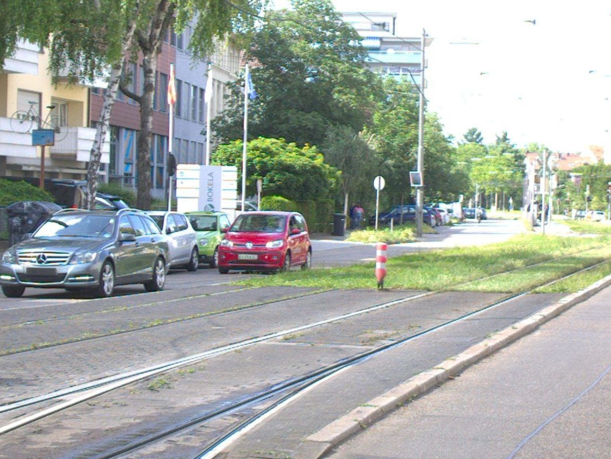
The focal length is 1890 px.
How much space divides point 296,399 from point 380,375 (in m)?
2.02

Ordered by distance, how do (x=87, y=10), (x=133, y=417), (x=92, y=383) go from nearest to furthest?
(x=133, y=417)
(x=92, y=383)
(x=87, y=10)

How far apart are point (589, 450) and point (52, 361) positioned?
638cm

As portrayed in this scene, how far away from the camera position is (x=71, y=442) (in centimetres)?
1166

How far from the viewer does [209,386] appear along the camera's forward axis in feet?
50.1

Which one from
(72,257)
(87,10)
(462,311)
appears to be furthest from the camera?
(87,10)

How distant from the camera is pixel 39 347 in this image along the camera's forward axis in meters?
18.6

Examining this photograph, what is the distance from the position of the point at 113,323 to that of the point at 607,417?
9634mm

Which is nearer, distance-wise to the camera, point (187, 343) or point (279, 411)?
point (279, 411)

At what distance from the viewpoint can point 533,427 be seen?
13.2 meters

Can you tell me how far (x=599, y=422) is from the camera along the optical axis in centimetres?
1359

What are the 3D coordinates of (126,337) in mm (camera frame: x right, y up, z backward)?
(-1939, -1162, -20477)

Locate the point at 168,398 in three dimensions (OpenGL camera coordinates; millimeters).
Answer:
(-1040, -1271, -14269)

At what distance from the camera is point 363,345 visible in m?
19.9

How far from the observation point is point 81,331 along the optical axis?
21.0m

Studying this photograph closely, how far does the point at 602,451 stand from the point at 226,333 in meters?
9.17

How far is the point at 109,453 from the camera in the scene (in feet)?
37.1

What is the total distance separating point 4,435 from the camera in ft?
38.6

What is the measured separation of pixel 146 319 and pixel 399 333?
139 inches

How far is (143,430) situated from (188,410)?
1.42m

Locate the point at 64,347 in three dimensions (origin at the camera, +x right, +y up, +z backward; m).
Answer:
(-2.40, -1.16, -18.75)

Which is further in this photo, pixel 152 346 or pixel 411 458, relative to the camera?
pixel 152 346

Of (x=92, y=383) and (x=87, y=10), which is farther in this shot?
(x=87, y=10)
